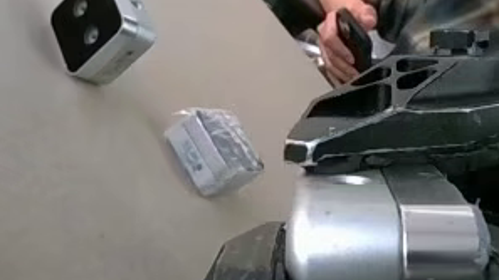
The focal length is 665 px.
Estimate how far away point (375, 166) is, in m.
0.10
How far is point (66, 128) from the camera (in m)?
0.28
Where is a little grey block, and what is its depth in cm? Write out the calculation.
Pixel: (212, 151)
Edge pixels: (191, 107), (233, 189)
Size in pixels = √((233 - 191)² + (189 - 107)²) = 92 px
Real size ≈ 4.7 cm
Distance from the camera = focal length × real size / size in pixels = 665 × 4.7 / 92 = 34.0 cm
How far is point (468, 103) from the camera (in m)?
0.12
